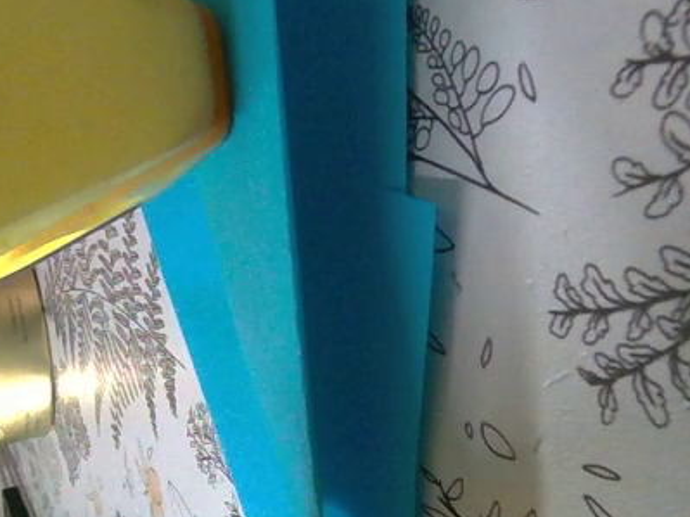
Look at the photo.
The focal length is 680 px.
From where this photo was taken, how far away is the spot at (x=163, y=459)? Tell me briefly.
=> The depth of the spot at (x=163, y=459) is 17.1 centimeters.
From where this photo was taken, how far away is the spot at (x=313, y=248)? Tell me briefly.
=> The depth of the spot at (x=313, y=248) is 8.3 centimeters.
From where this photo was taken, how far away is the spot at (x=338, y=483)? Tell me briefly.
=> The depth of the spot at (x=338, y=483) is 8.8 centimeters.
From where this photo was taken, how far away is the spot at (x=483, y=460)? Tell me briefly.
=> The depth of the spot at (x=483, y=460) is 7.5 centimeters.
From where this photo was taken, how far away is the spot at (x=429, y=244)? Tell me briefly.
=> The depth of the spot at (x=429, y=244) is 7.7 centimeters.
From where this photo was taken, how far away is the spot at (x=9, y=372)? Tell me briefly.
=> The depth of the spot at (x=9, y=372) is 27.7 centimeters.
